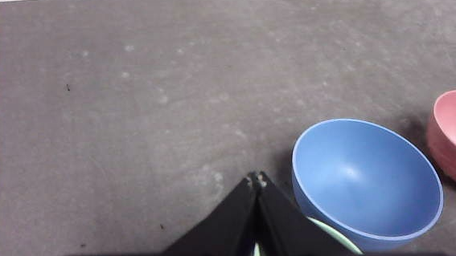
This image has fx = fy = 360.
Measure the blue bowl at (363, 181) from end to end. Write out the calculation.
Physical span ≈ 14.6 cm
Opposite edges: (298, 140), (432, 225)
Apparent span = √((432 - 298)² + (225 - 140)²) = 159 px
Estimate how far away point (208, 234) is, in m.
0.087
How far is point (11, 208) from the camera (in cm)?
37.5
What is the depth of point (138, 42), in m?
0.627
